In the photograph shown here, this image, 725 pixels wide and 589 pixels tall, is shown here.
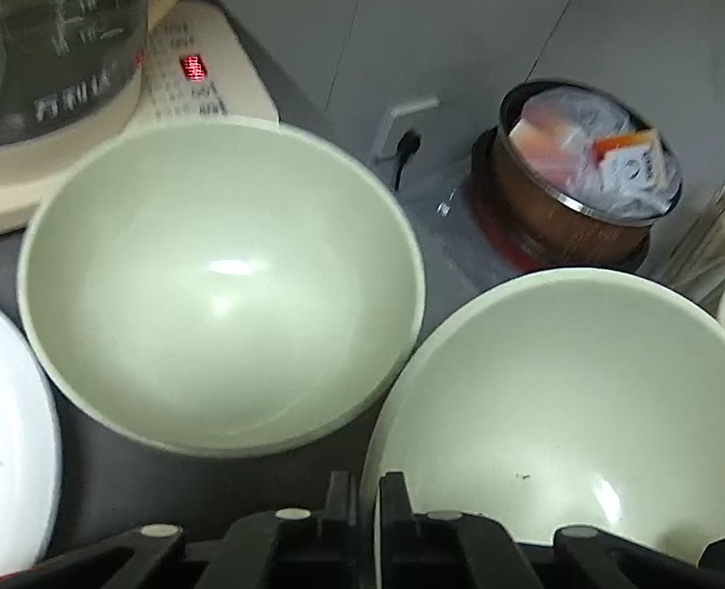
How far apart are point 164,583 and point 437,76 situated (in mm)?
760

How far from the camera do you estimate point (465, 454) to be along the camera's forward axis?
0.20m

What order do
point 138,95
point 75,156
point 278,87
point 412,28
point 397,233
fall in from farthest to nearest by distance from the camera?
point 412,28 > point 278,87 > point 138,95 > point 75,156 > point 397,233

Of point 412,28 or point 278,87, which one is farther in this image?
point 412,28

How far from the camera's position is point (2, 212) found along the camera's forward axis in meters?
0.26

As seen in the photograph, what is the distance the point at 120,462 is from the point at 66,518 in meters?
0.03

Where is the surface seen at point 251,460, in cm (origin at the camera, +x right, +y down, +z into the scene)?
(-4.7, 7.0, 25.3)

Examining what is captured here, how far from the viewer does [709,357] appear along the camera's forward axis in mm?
178

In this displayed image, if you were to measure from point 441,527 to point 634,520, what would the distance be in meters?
0.13

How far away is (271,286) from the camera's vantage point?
0.28m

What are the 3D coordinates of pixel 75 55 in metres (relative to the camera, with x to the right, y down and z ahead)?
(-0.122, -0.104, 0.231)

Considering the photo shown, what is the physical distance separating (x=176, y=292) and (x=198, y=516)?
0.332ft

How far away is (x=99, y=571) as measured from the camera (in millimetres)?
80

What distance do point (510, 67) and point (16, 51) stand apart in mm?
759

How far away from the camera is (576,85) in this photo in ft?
2.23

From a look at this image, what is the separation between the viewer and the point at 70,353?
0.676ft

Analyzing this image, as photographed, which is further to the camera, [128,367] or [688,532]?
[128,367]

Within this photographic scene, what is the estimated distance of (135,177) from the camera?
0.807 ft

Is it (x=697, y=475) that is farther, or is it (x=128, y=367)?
(x=128, y=367)

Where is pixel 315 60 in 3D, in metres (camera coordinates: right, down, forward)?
(-0.048, -0.239, 0.599)

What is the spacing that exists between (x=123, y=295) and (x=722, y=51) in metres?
0.72

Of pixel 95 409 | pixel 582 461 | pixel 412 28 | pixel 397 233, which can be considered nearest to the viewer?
pixel 95 409

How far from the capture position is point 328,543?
0.329 feet
